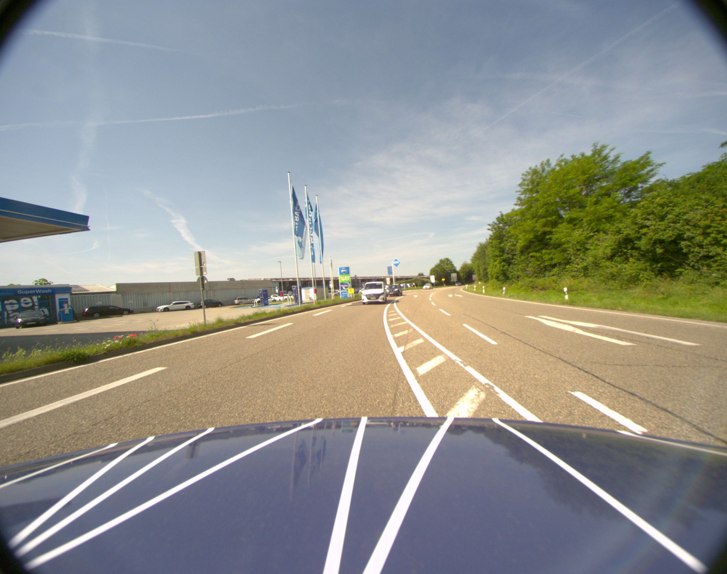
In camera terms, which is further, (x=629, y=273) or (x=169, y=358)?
(x=629, y=273)

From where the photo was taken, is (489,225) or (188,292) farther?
(188,292)

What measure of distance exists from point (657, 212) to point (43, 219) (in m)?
27.9

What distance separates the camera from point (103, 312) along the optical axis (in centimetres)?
3278

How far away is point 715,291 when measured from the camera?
10.7 metres

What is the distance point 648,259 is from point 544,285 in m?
8.80

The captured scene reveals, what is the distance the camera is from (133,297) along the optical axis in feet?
123

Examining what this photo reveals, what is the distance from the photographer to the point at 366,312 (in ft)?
51.7

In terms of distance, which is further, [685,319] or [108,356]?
[685,319]

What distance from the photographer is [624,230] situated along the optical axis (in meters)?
15.7

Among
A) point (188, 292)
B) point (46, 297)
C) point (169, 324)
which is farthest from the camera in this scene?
point (188, 292)

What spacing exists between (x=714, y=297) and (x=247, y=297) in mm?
53003

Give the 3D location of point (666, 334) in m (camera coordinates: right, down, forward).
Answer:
(8.63, 1.28, 7.31)

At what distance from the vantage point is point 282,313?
14229 mm

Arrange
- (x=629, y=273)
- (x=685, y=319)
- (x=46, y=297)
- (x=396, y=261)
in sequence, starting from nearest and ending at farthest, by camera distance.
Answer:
(x=685, y=319), (x=629, y=273), (x=46, y=297), (x=396, y=261)

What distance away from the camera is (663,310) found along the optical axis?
34.5 feet

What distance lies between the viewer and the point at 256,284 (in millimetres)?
52871

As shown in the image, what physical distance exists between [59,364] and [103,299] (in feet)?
136

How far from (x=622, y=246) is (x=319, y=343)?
1955cm

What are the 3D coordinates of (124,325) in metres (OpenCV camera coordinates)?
(-18.00, 2.68, 19.08)

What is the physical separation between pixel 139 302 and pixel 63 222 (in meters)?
34.3

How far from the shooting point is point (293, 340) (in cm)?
808

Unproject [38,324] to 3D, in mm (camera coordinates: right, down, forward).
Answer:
(-28616, 3044, 22336)
